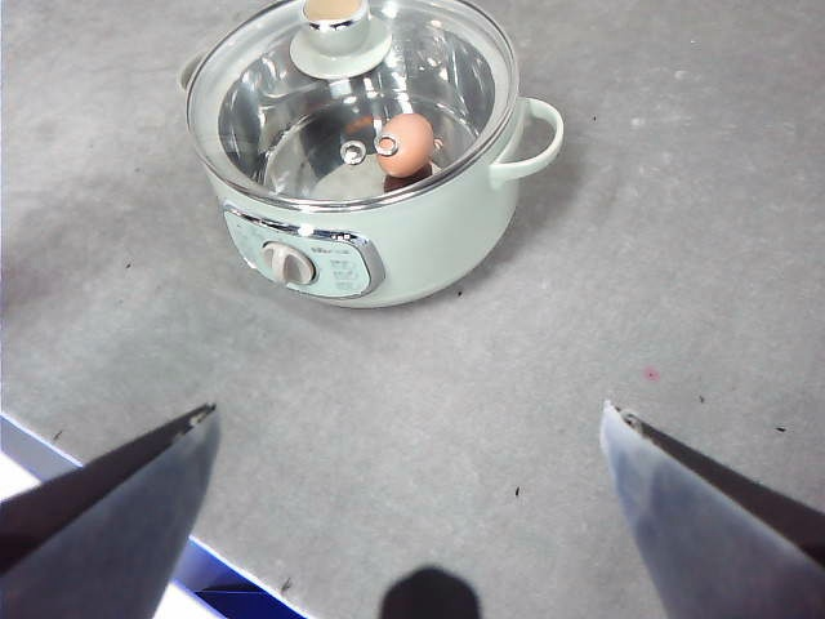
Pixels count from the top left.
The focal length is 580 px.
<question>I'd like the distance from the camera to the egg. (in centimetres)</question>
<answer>42.7cm.</answer>
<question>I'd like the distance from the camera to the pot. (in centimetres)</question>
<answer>40.2cm.</answer>
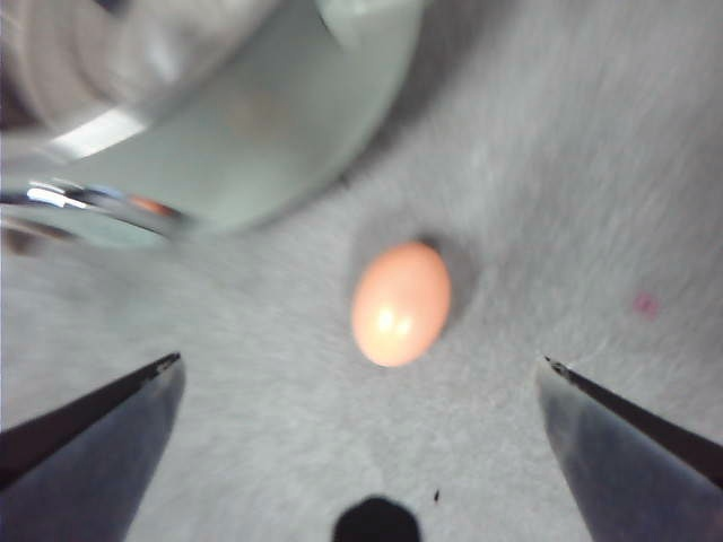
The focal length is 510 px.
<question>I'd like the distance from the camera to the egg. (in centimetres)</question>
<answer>22.7cm.</answer>
